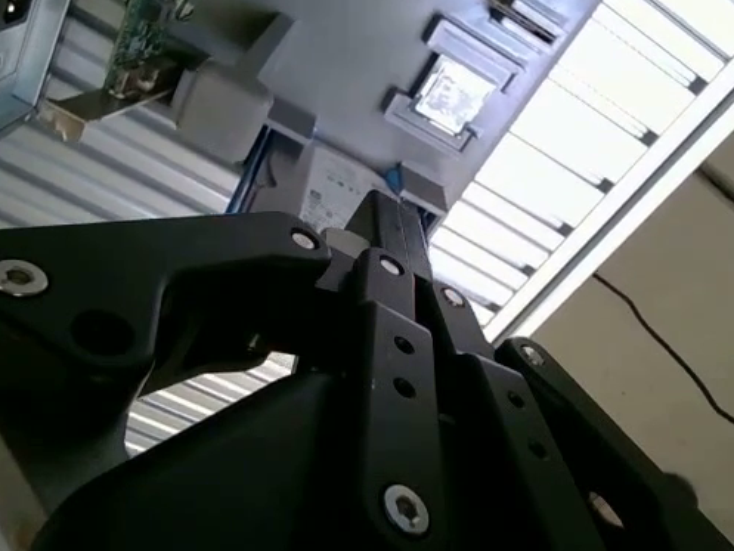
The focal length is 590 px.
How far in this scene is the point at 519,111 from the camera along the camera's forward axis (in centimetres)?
35.0

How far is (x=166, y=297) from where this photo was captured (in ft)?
0.274

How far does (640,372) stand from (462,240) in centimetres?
139.2

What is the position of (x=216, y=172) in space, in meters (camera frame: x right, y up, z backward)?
(-0.099, 0.068, -0.381)

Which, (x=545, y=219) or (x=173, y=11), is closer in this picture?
(x=173, y=11)

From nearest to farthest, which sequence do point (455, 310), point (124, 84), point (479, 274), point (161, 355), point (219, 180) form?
point (161, 355) → point (455, 310) → point (124, 84) → point (219, 180) → point (479, 274)

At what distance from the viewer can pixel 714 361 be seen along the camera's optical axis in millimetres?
1573

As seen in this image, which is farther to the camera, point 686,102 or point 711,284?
point 711,284

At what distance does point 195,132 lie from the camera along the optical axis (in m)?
0.215

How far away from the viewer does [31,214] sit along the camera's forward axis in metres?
0.400

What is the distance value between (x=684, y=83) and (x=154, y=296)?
36.9 cm

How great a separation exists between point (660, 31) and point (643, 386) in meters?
1.488

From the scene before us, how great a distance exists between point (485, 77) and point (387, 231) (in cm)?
22.1

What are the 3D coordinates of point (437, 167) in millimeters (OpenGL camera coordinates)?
(45, 69, -369)

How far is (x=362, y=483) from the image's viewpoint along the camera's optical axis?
63 millimetres

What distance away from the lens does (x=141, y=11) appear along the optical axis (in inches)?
10.06

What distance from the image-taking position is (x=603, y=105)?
0.355 meters

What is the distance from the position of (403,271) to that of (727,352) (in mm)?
1732

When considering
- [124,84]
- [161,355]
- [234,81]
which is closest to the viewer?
[161,355]

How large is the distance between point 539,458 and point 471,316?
45 millimetres

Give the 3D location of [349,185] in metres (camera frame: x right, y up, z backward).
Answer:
(-0.010, 0.051, -0.331)

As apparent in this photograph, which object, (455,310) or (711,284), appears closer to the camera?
(455,310)

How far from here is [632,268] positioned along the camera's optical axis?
1408 mm
